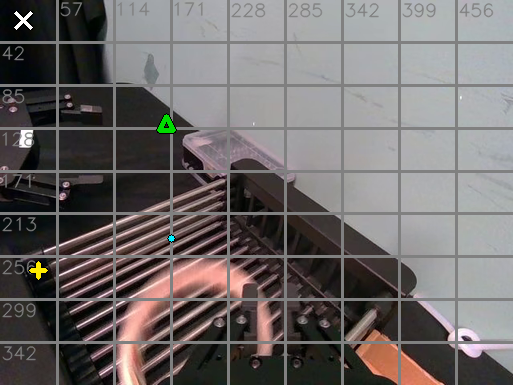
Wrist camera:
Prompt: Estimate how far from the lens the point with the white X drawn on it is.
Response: 73.6 cm.

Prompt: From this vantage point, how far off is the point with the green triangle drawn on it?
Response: 60.2 cm.

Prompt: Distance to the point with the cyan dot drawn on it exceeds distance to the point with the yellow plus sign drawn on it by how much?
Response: 9.4 cm.

